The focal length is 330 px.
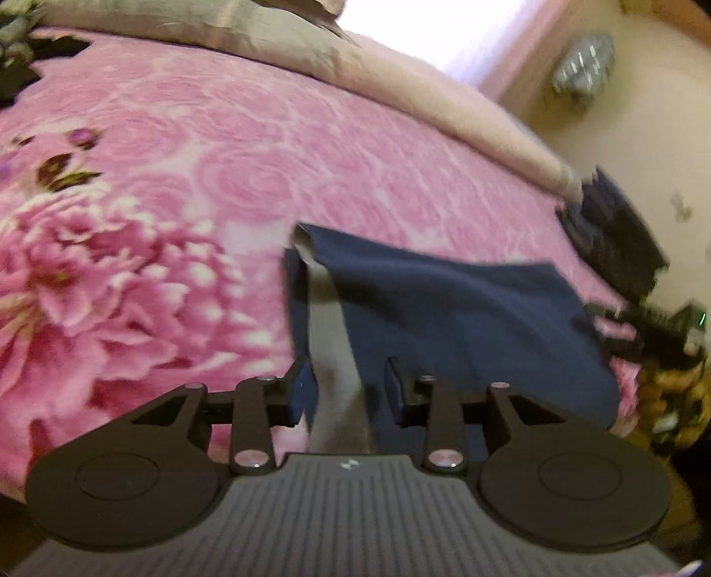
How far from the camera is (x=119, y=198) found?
199 mm

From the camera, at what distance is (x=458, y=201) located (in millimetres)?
503

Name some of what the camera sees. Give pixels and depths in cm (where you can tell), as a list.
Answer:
- pink floral blanket (222, 187): 26.0 cm
- folded navy blue garment (449, 302)

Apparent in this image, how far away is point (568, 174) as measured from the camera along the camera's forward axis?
99.3 centimetres

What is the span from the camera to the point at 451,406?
8.3 cm

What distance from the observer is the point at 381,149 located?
0.49 m

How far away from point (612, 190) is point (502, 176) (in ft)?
1.07

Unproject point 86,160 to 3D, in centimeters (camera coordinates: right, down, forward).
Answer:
(-22.7, -10.8, 20.3)

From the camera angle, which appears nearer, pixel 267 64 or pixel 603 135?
pixel 267 64

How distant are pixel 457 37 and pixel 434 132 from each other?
1558 mm

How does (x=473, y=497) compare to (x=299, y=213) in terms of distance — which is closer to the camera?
(x=473, y=497)

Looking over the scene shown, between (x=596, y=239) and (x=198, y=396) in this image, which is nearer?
(x=198, y=396)

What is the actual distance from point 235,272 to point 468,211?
40.3 cm

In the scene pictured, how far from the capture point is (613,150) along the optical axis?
60.92 inches

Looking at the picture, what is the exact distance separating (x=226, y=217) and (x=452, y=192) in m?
0.40

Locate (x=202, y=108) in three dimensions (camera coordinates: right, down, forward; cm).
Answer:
(-18.2, -21.7, 33.7)

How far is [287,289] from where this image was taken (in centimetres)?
22.3

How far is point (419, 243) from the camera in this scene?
1.153ft
